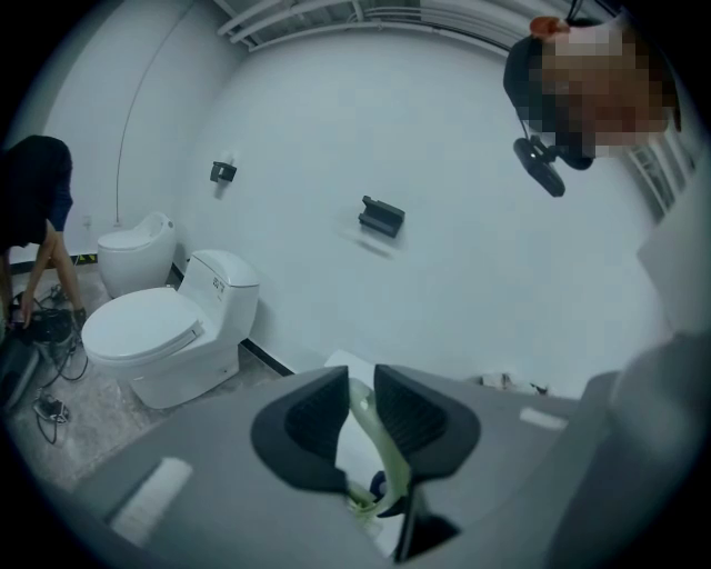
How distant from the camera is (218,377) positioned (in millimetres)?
656

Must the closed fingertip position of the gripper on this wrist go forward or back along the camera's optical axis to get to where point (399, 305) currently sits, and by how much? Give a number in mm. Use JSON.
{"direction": "forward", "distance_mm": 601}

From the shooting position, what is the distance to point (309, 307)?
0.822 m

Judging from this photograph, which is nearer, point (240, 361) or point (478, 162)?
point (478, 162)

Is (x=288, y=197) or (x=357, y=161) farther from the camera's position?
(x=288, y=197)

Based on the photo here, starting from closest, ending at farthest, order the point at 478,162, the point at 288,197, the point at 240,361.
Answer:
the point at 478,162
the point at 288,197
the point at 240,361

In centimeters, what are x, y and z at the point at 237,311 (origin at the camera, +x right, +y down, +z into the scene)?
(-51.4, 11.8, 60.5)

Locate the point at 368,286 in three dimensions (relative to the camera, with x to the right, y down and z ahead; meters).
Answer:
(0.037, 0.011, 0.734)

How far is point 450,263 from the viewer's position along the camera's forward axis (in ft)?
2.086

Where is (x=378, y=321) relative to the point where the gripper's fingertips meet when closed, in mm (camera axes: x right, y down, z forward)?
(75, 119, 633)

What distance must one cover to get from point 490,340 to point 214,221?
180.7 cm

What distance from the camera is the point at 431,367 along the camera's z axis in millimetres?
709

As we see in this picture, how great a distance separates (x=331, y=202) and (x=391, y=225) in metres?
0.303

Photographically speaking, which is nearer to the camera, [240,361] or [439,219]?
[439,219]

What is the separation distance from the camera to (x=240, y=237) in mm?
887

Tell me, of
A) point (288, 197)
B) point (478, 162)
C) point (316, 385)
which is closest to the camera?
point (316, 385)

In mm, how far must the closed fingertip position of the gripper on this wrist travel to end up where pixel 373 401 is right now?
30

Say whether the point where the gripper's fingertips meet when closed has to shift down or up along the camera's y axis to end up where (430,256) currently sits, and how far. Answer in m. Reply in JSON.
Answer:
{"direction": "up", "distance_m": 0.167}

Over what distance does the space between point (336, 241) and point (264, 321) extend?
65.0 cm

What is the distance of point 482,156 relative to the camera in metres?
0.523

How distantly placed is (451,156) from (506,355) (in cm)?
94.0

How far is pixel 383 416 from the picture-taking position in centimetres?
9.4

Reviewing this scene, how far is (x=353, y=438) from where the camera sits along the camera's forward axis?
0.354 meters

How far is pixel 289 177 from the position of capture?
29.75 inches

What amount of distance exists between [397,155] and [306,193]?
1.519 feet

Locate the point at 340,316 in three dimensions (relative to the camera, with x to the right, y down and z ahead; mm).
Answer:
(-92, 155, 785)

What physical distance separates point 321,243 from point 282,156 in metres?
0.580
